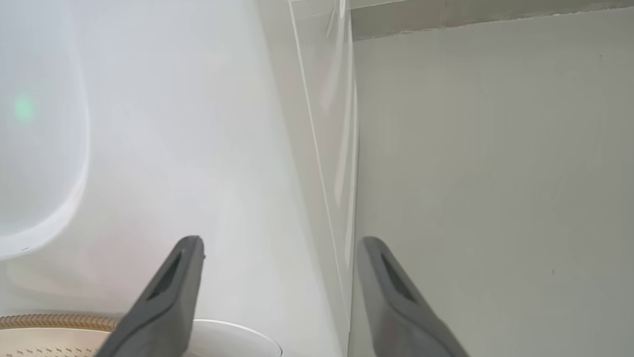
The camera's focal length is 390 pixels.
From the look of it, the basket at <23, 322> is 0.33 meters from the camera.
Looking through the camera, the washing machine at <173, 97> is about 0.16 meters away.
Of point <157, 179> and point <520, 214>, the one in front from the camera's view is point <157, 179>.
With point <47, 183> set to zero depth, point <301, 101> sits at -0.05 meters.
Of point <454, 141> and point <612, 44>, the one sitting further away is point <612, 44>.
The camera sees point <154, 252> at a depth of 0.25 meters.
